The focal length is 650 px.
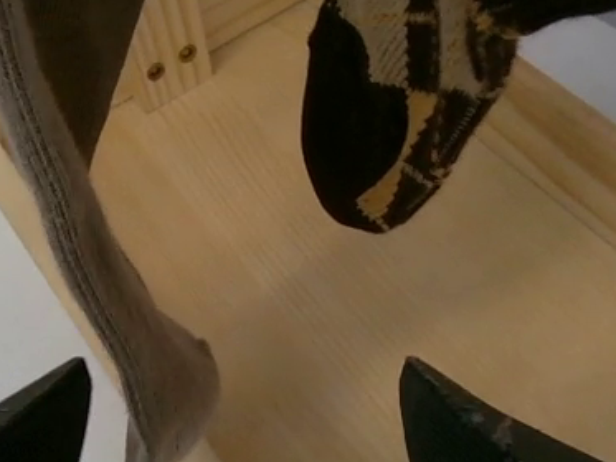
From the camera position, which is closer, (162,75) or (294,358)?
(294,358)

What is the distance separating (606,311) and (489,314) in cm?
5.1

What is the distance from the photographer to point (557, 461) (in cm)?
9.3

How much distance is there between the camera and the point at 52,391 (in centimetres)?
12.0

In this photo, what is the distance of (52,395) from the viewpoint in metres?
0.118

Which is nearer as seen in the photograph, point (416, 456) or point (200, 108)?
point (416, 456)

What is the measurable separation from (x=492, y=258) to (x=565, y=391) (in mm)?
69

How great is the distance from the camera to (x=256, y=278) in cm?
31.0

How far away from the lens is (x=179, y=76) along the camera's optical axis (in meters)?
0.368

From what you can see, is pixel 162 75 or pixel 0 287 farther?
pixel 162 75

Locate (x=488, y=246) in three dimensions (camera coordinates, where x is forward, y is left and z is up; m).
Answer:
(0.316, -0.085, -0.008)

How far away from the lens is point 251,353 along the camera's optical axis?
0.946ft

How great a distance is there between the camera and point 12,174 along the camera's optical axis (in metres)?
0.292

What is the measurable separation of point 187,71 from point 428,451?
290 mm

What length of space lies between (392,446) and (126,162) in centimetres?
20.5

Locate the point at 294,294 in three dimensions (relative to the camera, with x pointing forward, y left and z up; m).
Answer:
(0.305, 0.007, -0.030)

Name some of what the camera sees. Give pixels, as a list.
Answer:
- checked sock [408, 101]
- plain brown sock [86, 150]

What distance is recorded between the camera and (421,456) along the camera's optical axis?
138mm
